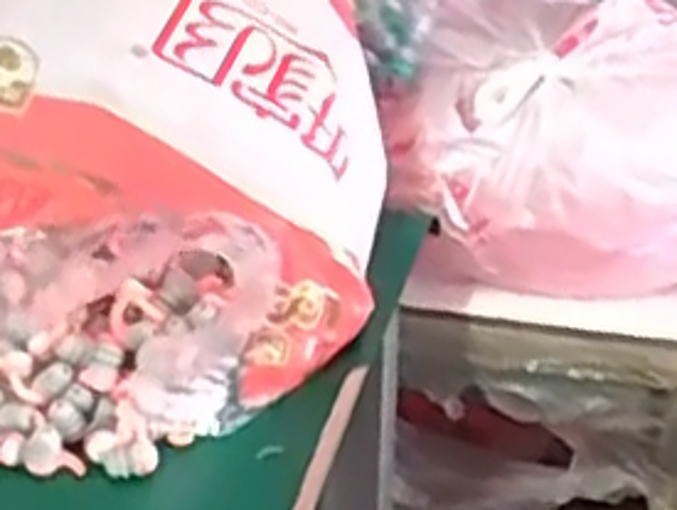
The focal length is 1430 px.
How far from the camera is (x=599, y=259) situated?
79.2 centimetres

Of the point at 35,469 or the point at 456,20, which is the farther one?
the point at 456,20

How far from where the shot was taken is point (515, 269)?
808 millimetres

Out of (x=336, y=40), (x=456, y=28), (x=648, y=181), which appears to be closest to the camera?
(x=336, y=40)

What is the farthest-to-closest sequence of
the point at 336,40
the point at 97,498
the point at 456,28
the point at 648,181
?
the point at 456,28
the point at 648,181
the point at 336,40
the point at 97,498

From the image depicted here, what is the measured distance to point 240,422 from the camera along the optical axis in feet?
2.016

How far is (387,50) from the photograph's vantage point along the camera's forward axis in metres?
0.863

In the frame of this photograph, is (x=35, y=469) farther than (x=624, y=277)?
No

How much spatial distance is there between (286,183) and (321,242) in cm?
3.0

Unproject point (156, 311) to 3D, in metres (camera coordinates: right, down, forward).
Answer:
(-0.078, 0.024, 0.616)

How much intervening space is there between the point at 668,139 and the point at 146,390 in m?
0.347

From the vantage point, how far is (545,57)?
2.705 feet

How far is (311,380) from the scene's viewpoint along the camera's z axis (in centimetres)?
62.9

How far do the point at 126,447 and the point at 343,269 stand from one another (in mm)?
123

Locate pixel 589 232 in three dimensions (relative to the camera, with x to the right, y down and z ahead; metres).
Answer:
(0.137, -0.012, 0.781)

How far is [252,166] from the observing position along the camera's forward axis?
24.51 inches

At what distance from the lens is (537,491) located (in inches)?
35.43

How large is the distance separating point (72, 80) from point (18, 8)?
0.145ft

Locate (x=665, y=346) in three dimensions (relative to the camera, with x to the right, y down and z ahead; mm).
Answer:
(182, 50, 805)

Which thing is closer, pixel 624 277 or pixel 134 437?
pixel 134 437

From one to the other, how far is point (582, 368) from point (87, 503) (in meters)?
0.341

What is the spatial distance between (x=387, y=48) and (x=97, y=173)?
11.00 inches

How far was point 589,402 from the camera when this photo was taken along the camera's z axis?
0.827 metres
